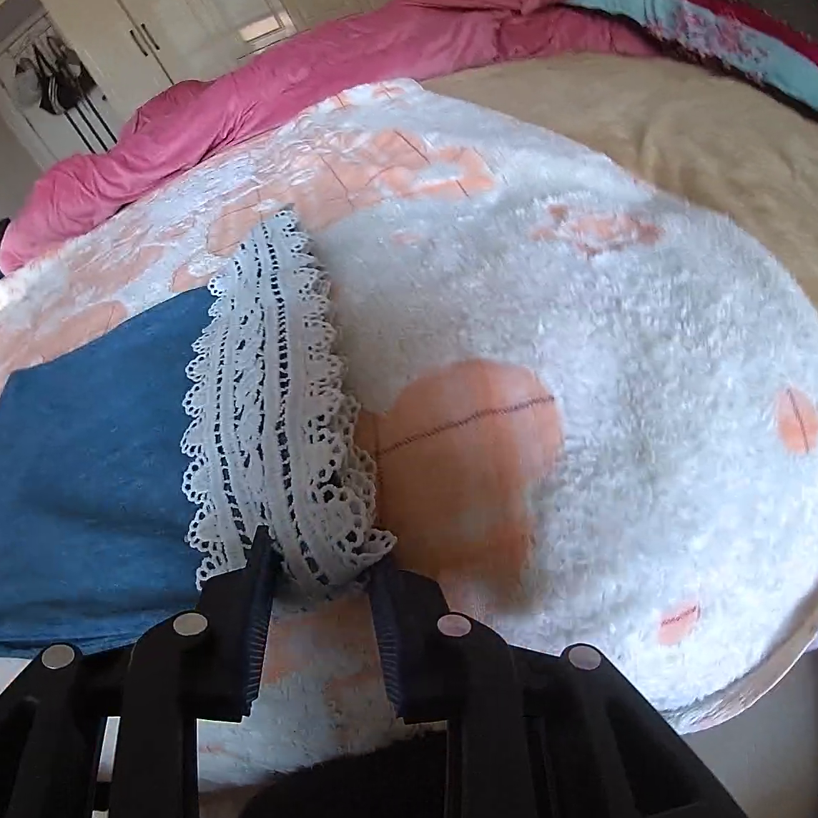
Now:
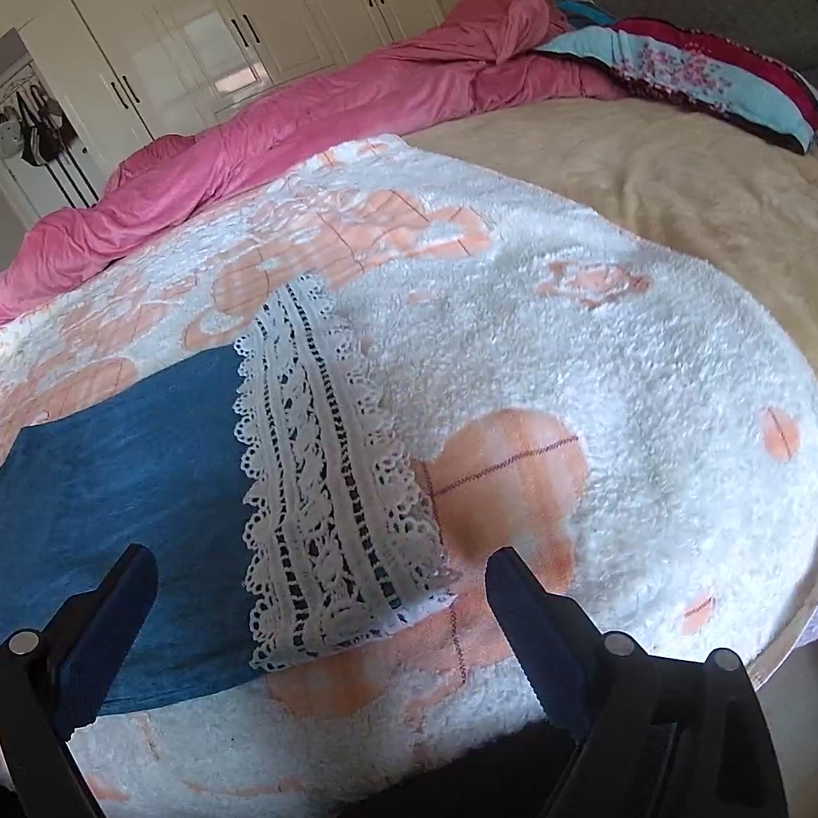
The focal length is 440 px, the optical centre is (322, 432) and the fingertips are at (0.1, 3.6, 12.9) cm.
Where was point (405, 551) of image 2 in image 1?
[325, 523]
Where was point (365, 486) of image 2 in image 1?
[295, 444]
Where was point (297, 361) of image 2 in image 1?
[258, 301]
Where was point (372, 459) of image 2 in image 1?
[306, 414]
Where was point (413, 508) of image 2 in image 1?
[335, 474]
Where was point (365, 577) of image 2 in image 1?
[292, 551]
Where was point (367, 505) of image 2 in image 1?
[294, 467]
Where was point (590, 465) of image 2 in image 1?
[566, 431]
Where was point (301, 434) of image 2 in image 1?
[246, 378]
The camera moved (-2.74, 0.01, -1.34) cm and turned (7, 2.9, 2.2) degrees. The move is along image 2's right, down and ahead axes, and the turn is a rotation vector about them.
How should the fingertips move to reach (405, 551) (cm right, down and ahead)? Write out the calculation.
In image 1: (325, 523)
Lens distortion: small
Corrected for the turn = (325, 523) rotated by (-7, -2.9, -2.2) degrees = (307, 581)
Parallax in x = 307 - 405 = -98 px
Pixels from centre = 307 - 322 = -15 px
Depth = (focal length * move right - pixels from centre * move ahead) / parallax = (440 * (-2.74) - (-15) * (-1.34)) / (-98) = (-1205.6 - 20.1) / (-98) = -1225.7 / (-98) = 12.5 cm
Right of the camera: about 2.5 cm
Down from the camera: about 3.5 cm
Offset = (right, down, depth) - fingertips = (2.5, 3.5, 12.5) - (0.1, 3.6, 12.9) = (2.4, -0.1, -0.4) cm
Between the fingers? maybe
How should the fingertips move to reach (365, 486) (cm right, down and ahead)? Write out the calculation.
In image 1: (295, 444)
Lens distortion: small
Corrected for the turn = (295, 444) rotated by (-7, -2.9, -2.2) degrees = (274, 500)
Parallax in x = 274 - 365 = -91 px
Pixels from centre = 274 - 322 = -48 px
Depth = (focal length * move right - pixels from centre * move ahead) / parallax = (440 * (-2.74) - (-48) * (-1.34)) / (-91) = (-1205.6 - 64.32) / (-91) = -1269.92 / (-91) = 14.0 cm
Right of the camera = (x - centre x) * depth / focal length = (365 - 322) * 14.0 / 440 = 1.4 cm
Down from the camera = (y - centre y) * depth / focal length = (486 - 432) * 14.0 / 440 = 1.7 cm
Offset = (right, down, depth) - fingertips = (1.4, 1.7, 14.0) - (0.1, 3.6, 12.9) = (1.3, -1.9, 1.1) cm
Between the fingers? no
